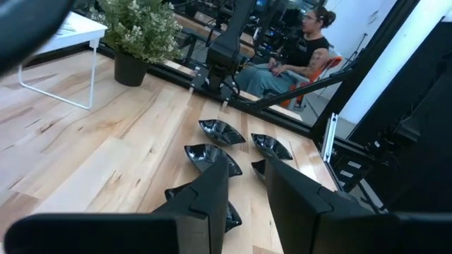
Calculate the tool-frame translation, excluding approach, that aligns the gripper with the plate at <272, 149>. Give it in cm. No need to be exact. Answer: Go 9 centimetres to the right and 17 centimetres down.
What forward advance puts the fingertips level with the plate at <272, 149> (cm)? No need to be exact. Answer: Close to 38 centimetres.
